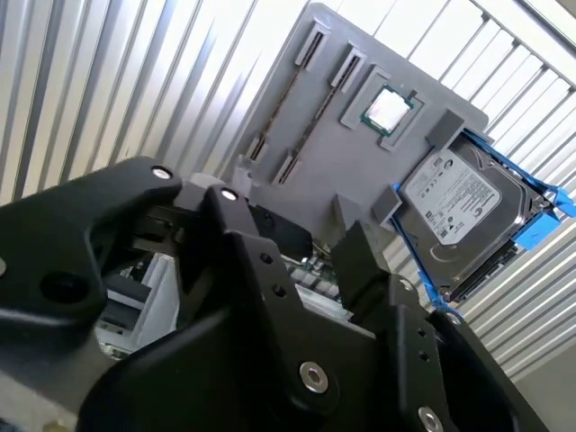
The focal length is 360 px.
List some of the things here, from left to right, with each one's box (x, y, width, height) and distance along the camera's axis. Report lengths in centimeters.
1. blue drive bracket: [390, 184, 70, 132]; 28.2 cm
2. hard disk drive: [395, 135, 157, 166]; 28.6 cm
3. blue drive bracket: [462, 130, 114, 120]; 23.1 cm

